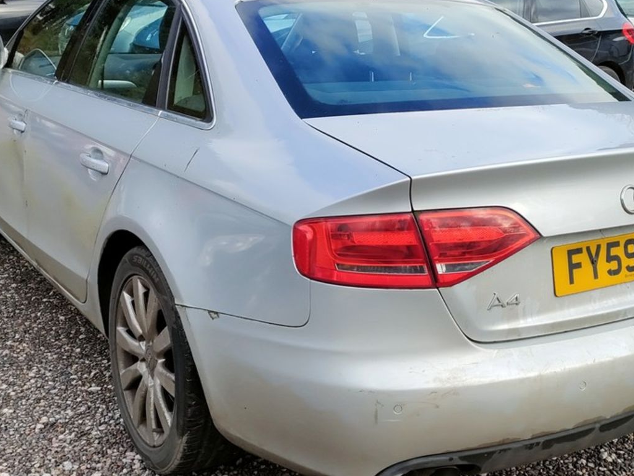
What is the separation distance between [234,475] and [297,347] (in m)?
0.85

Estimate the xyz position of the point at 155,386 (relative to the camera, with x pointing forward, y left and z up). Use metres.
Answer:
(2.73, 0.49, -0.45)

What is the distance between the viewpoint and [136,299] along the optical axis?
9.08ft

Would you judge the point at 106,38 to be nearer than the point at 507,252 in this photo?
No

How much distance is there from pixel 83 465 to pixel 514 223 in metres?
1.65

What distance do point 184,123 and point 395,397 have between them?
111cm

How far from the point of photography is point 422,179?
2.02 m

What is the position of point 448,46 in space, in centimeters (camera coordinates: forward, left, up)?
(305, -46, 67)

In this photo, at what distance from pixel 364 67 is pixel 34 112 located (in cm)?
158

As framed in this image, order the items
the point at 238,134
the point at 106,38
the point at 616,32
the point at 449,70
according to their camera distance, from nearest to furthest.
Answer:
the point at 238,134, the point at 449,70, the point at 106,38, the point at 616,32

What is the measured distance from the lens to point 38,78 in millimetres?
3850

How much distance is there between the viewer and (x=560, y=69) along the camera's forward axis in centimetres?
311

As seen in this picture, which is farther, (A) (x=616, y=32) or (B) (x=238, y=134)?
(A) (x=616, y=32)

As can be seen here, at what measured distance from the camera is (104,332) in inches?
121

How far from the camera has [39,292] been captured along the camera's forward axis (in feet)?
14.3

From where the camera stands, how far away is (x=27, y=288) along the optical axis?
440 centimetres

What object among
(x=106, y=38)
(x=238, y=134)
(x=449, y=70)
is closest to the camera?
(x=238, y=134)

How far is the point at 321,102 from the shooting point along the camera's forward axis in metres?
2.50

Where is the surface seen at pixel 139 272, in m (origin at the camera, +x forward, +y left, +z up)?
(2.70, 0.53, -0.10)

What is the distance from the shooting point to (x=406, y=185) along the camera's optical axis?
2.02 m

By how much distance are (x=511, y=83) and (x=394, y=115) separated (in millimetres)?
601

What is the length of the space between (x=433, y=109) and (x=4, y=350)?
220 cm

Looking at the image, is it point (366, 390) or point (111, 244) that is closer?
point (366, 390)
